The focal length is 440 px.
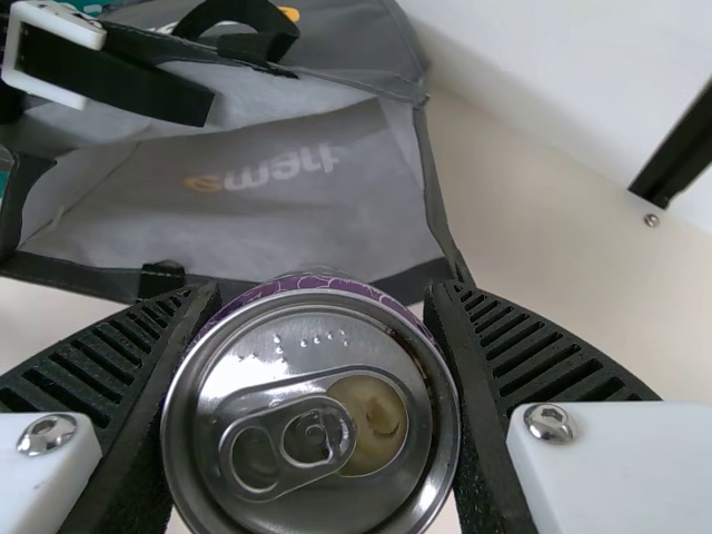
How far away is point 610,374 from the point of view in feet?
0.25

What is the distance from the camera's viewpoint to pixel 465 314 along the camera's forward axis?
0.332ft

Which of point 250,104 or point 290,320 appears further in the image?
point 250,104

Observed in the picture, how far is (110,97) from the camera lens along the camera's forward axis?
0.745 ft

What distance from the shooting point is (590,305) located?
40.3cm

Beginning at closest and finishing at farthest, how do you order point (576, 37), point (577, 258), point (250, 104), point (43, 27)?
point (43, 27)
point (250, 104)
point (576, 37)
point (577, 258)

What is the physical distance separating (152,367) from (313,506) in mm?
40

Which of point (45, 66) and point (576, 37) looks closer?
point (45, 66)

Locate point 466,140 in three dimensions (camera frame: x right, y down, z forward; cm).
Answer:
(12.5, -14.3, 49.6)

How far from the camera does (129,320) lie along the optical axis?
0.309 ft

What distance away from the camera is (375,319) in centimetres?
8.6

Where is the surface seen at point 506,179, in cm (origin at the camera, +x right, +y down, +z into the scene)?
(16.1, -9.3, 46.9)

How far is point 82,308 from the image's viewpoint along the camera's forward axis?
17.87 inches

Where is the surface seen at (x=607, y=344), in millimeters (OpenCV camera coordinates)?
(224, 70, 387)

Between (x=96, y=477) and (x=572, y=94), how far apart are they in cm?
46.4

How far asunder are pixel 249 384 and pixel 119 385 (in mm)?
23

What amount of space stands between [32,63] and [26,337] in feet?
1.13

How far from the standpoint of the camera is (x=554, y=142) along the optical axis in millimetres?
468

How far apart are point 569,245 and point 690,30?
0.633ft

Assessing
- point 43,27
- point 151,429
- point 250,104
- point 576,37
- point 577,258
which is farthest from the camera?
point 577,258

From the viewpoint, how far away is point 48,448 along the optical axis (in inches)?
2.40

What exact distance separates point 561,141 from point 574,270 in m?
0.14

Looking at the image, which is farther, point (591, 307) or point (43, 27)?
point (591, 307)
